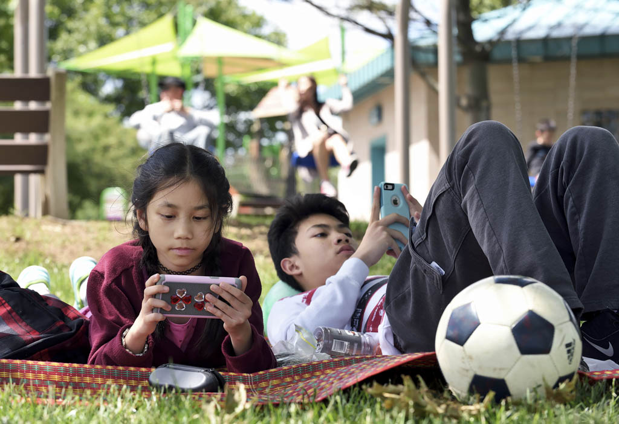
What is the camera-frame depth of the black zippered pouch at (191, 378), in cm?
233.2
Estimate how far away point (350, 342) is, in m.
3.141
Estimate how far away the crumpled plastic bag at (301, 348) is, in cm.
320.9
